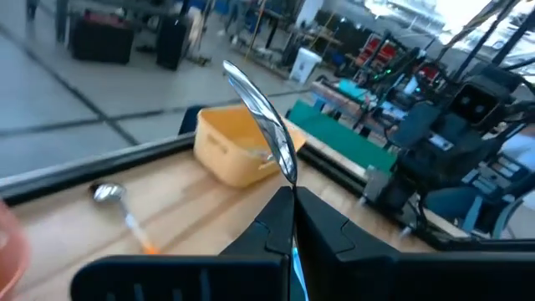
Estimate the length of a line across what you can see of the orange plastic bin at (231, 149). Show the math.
True size ≈ 14.9 cm
Edge pixels: (210, 108), (248, 184)
Size in pixels = √((248 - 210)² + (184 - 108)²) = 85 px
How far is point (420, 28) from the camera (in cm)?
457.3
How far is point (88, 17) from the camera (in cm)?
240.7
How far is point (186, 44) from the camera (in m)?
3.39
